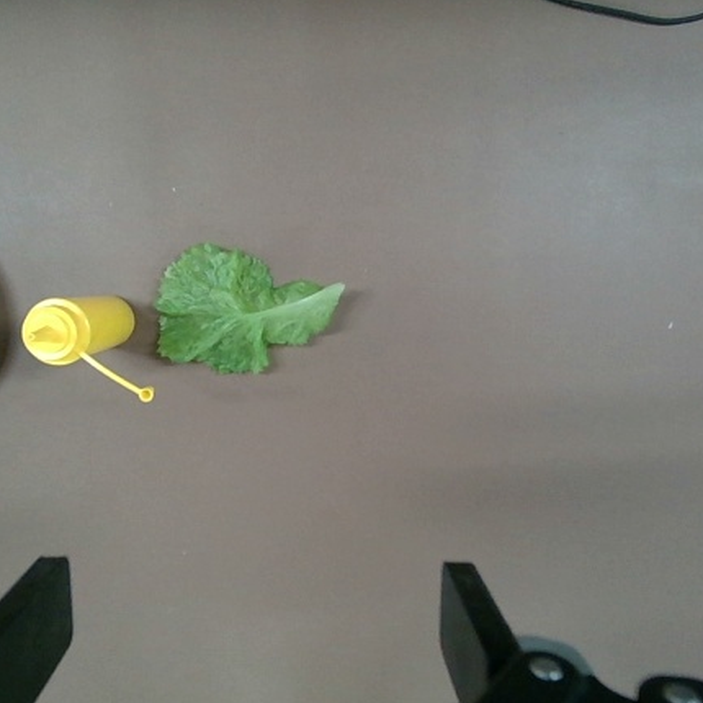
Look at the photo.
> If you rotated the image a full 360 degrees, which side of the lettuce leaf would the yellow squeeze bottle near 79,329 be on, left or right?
left
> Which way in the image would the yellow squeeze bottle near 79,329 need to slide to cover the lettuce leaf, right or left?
right
